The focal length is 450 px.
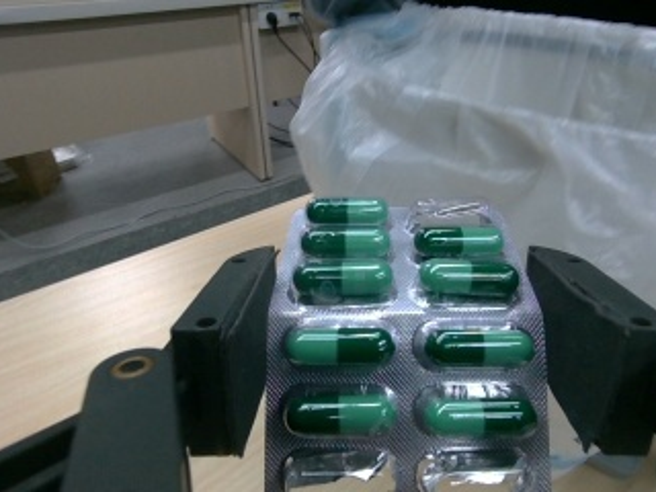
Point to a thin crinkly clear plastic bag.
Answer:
(589, 134)

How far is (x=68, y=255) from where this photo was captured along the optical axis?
4.829 feet

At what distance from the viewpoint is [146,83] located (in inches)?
55.90

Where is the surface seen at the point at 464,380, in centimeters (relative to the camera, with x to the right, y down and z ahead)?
(2.6, 2.5, 8.2)

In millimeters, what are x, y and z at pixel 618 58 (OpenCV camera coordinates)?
(178, -115, 257)

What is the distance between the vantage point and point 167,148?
2.058 m

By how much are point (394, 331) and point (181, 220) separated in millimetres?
1624

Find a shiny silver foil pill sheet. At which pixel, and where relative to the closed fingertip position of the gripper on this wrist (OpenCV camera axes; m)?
[406, 339], offset (-0.004, 0.010, -0.028)

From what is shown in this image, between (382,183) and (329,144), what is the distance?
0.030m

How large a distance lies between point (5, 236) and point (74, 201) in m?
0.248

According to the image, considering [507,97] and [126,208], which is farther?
[126,208]

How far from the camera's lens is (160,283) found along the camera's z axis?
44.4 cm

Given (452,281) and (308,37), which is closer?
(452,281)

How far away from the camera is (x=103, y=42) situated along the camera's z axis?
51.51 inches

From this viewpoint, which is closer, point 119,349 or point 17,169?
point 119,349

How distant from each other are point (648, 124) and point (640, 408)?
0.253 metres

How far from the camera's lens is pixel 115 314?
412 millimetres

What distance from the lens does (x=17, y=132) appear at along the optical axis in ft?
4.368

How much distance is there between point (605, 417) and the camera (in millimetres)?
69
